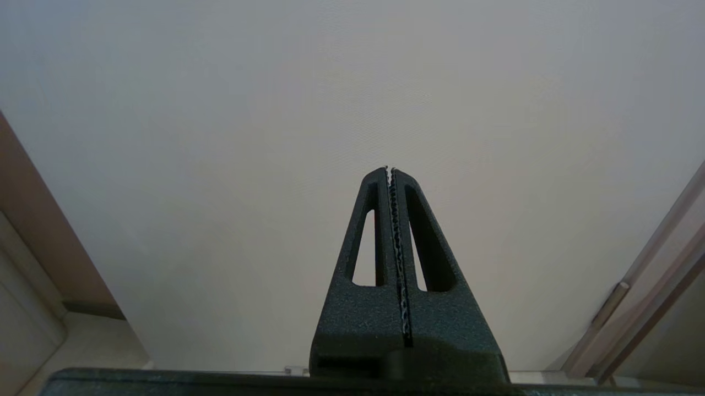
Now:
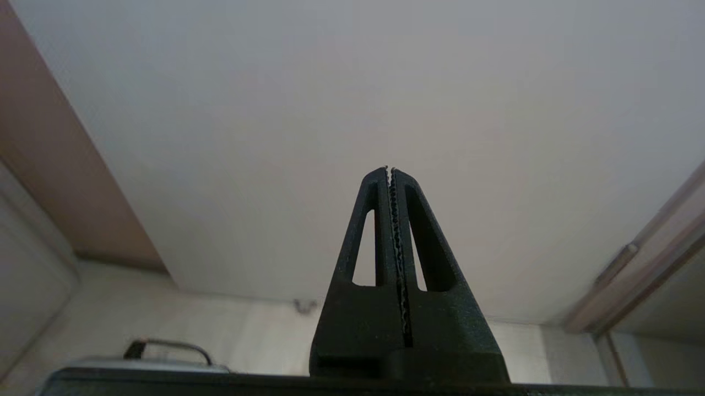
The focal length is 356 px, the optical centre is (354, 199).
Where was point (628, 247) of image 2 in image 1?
[619, 285]
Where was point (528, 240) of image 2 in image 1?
[521, 280]
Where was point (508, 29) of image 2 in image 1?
[486, 82]
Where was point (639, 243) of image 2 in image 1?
[631, 279]
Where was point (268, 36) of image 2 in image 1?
[267, 91]
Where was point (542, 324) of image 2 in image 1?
[544, 370]
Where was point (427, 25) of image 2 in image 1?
[413, 79]
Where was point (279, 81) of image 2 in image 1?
[277, 130]
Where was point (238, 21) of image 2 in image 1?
[240, 77]
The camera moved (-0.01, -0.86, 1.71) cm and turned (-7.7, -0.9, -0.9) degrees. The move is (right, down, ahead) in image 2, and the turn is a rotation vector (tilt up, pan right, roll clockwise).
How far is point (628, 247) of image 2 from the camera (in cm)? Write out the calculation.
Match in image 1: (619, 285)
Lens distortion: small
Without the rotation = (619, 285) rotated by (7.7, 0.9, 0.9) degrees = (620, 240)
Disparity in x = 620 - 628 = -8 px, too small to triangulate
Estimated depth ≈ 63.8 cm
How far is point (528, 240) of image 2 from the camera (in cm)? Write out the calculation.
Match in image 1: (521, 280)
Lens distortion: small
Without the rotation = (521, 280) rotated by (7.7, 0.9, 0.9) degrees = (523, 234)
Disparity in y = 234 - 240 = -6 px, too small to triangulate
Estimated depth ≈ 65.2 cm
